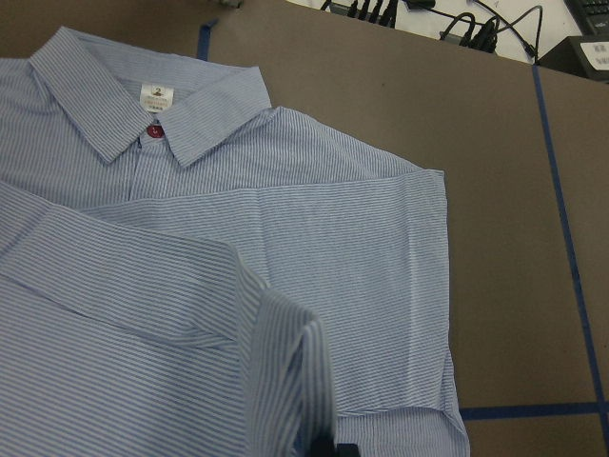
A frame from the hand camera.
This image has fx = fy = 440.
Q1. Looking at this photo, would you say the spot at pixel 528,181 is nearer to the camera than the spot at pixel 154,100?
A1. nope

Q2. how much behind the spot at pixel 136,399 is the spot at pixel 565,359
(in m) A rough figure will do. Leave out the unit.
A2. 0.13

Q3. Order the spot at pixel 323,201 and the spot at pixel 250,430 by distance to the camera: which is closest?
A3. spot at pixel 250,430

Q4. Guess how far the spot at pixel 269,239 is from the lens. (in m) A rough figure will do. Leave out the unit.
A4. 0.36

Q5. Quick check: how far is the spot at pixel 250,430 from the spot at pixel 136,399 (m)? A rough figure will do. Leave out the unit.
A5. 0.13

Q6. Judging from the image, how far is the spot at pixel 269,239 from the spot at pixel 565,359 (m)? A rough figure will do. Leave out the unit.
A6. 0.31

